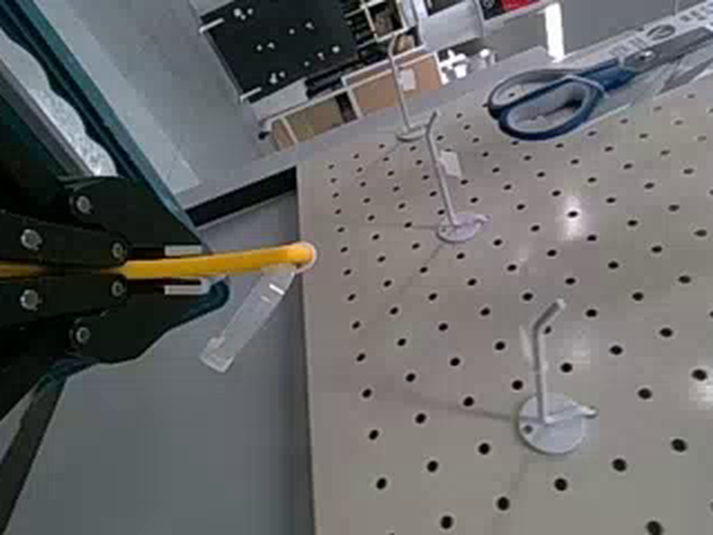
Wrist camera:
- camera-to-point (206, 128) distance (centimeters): 342
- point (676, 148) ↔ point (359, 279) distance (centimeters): 26
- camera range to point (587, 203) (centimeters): 34
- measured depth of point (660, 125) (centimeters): 37
